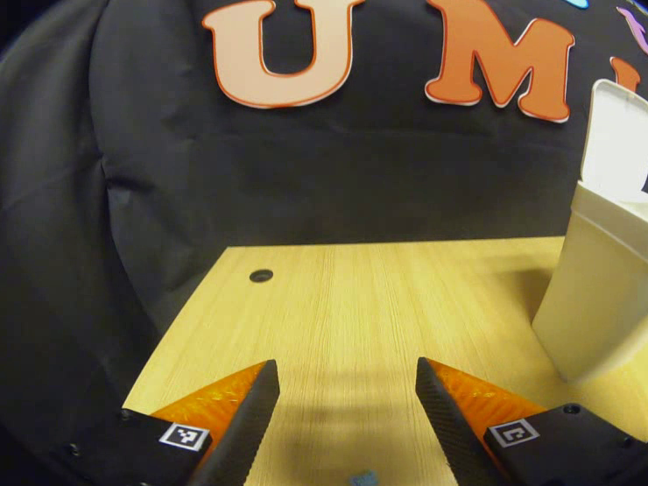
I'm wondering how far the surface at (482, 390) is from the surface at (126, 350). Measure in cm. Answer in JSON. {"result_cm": 69}
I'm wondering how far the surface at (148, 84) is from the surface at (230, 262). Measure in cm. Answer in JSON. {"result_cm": 48}
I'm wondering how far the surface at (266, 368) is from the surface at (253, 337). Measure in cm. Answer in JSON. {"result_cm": 27}
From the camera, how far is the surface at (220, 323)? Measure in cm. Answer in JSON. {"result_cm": 42}
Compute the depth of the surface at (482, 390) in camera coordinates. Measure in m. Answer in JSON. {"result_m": 0.10}
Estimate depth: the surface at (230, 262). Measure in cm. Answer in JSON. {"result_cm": 58}
